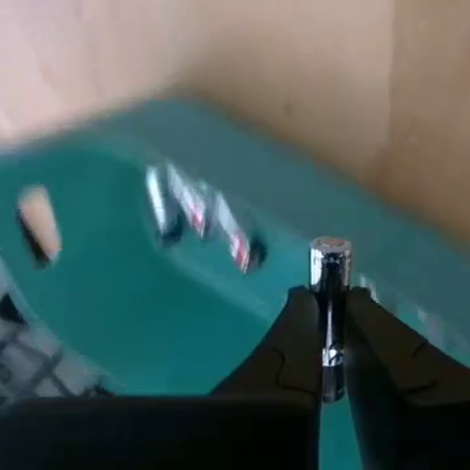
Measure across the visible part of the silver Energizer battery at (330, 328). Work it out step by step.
Real size ≈ 3.9 cm
Edges: (330, 236), (330, 401)
Apparent size = 401 - 236 = 165 px
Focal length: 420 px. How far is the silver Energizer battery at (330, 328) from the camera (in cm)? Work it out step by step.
Depth = focal length · real size / apparent size = 420 · 3.9 / 165 = 9.9 cm
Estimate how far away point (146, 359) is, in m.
0.23
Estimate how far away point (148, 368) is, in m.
0.23
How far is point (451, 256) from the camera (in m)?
0.15
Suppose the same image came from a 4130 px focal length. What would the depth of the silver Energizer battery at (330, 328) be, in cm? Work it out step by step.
Depth = focal length · real size / apparent size = 4130 · 3.9 / 165 = 97.6 cm
